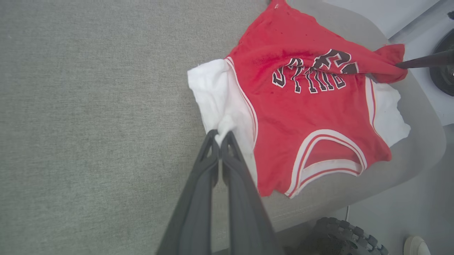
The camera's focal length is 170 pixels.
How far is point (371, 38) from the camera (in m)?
0.452
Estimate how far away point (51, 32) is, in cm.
19.6
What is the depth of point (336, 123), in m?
0.273
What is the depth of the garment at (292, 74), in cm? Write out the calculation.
True size: about 30.7 cm
Endpoints: (251, 24), (369, 165)
Apparent size = sqrt((369 - 251)^2 + (165 - 24)^2) = 184 px
Distance = focal length * true size / apparent size = 170 * 30.7 / 184 = 28.4 cm
